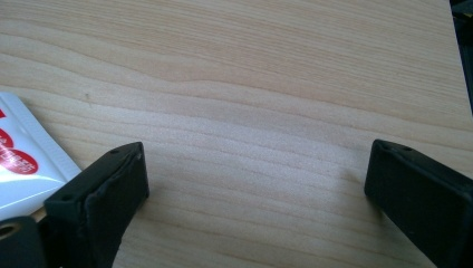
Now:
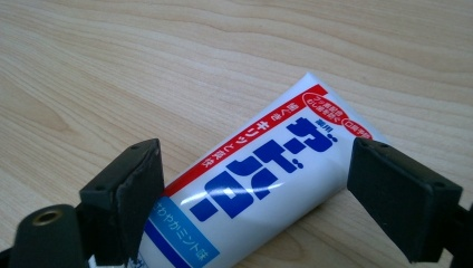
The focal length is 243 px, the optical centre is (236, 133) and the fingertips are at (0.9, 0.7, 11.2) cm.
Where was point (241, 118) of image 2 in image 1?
out of view
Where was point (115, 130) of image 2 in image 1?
out of view
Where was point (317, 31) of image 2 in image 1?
[53, 46]
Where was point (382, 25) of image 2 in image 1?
[127, 35]
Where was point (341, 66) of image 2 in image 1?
[66, 83]
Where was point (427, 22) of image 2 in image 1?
[173, 31]
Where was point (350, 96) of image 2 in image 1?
[63, 118]
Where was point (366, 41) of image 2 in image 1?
[104, 54]
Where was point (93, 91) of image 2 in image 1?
out of view
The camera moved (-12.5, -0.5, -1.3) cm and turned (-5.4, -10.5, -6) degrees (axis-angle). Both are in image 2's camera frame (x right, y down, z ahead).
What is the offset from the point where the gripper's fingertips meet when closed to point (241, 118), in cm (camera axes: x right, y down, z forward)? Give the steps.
Match in image 1: out of view, so can't triangulate
Estimated depth ≈ 14.3 cm
Right of the camera = (x − centre x) × depth ÷ focal length = (241 − 236) × 14.3 ÷ 243 = 0.3 cm
Down from the camera = (y − centre y) × depth ÷ focal length = (118 − 133) × 14.3 ÷ 243 = -0.9 cm
From the fingertips = (right, down, depth) − fingertips = (0.3, -0.9, 14.3) − (0.9, 0.7, 11.2) = (-0.6, -1.6, 3.1) cm
Between the fingers? no
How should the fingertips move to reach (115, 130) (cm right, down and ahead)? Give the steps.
Match in image 1: out of view, so can't triangulate
Estimated depth ≈ 15.0 cm
Right of the camera = (x − centre x) × depth ÷ focal length = (115 − 236) × 15.0 ÷ 243 = -7.5 cm
Down from the camera = (y − centre y) × depth ÷ focal length = (130 − 133) × 15.0 ÷ 243 = -0.2 cm
From the fingertips = (right, down, depth) − fingertips = (-7.5, -0.2, 15.0) − (0.9, 0.7, 11.2) = (-8.4, -0.9, 3.8) cm
Between the fingers? no
